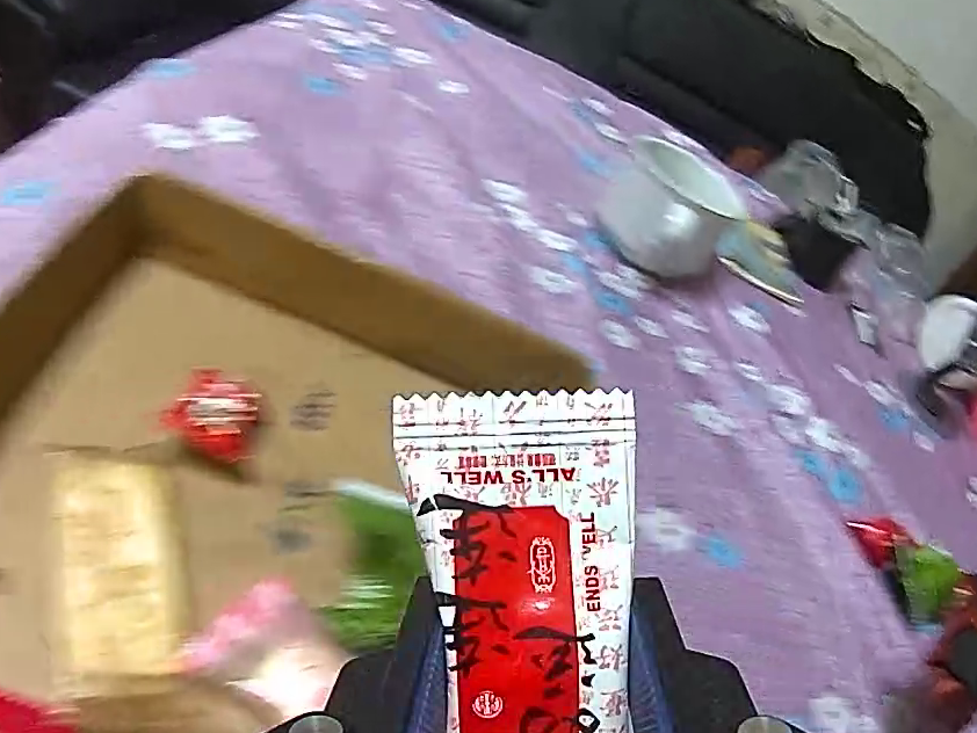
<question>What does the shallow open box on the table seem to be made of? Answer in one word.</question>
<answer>Cardboard</answer>
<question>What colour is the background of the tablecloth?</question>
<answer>Light purple</answer>
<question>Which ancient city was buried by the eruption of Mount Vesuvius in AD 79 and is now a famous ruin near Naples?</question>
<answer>The city was Pompeii.</answer>
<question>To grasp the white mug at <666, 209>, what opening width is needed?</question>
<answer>8.3 cm.</answer>
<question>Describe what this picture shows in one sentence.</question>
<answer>A gripper holds a white and red wrapped packet above a table with a flowered purple cloth, where an open box holds several wrapped items and a white cup stands nearby.</answer>
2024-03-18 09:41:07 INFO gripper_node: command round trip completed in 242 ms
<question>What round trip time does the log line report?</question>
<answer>The log line reports a round trip time of 242 ms.</answer>
